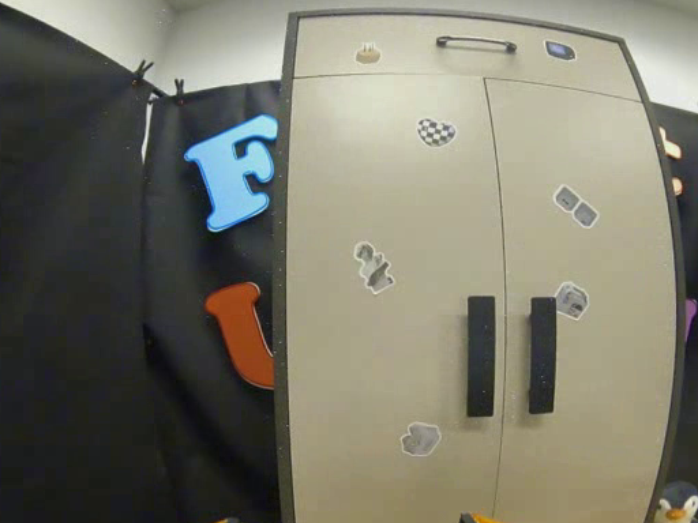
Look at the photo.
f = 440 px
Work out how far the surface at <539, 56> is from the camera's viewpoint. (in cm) The camera is 51.9 centimetres from the surface at <539, 56>.
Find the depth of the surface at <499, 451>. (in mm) It's about 433 millimetres away.
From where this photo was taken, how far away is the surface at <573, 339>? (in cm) Depth: 44.9 centimetres.
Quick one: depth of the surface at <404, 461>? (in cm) It's about 43.8 centimetres away.
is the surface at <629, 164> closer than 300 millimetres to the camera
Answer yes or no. No.
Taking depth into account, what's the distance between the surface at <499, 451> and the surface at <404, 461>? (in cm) About 11.3 centimetres apart.
